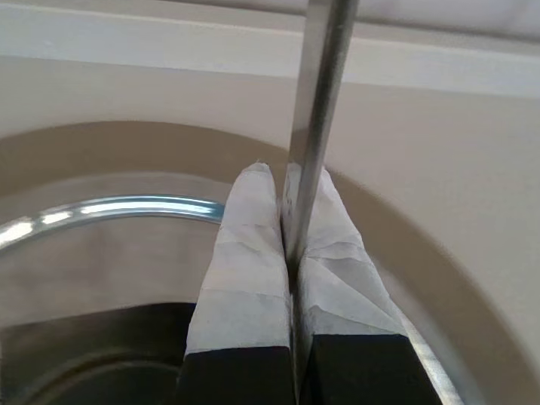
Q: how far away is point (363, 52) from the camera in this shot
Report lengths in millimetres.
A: about 285 millimetres
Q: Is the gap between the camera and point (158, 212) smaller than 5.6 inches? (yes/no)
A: no
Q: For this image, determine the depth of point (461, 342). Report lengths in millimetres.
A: about 215 millimetres
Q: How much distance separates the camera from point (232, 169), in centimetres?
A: about 23.1 centimetres
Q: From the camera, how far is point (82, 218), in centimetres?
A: about 19.5 centimetres
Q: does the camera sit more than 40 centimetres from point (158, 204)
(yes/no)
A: no
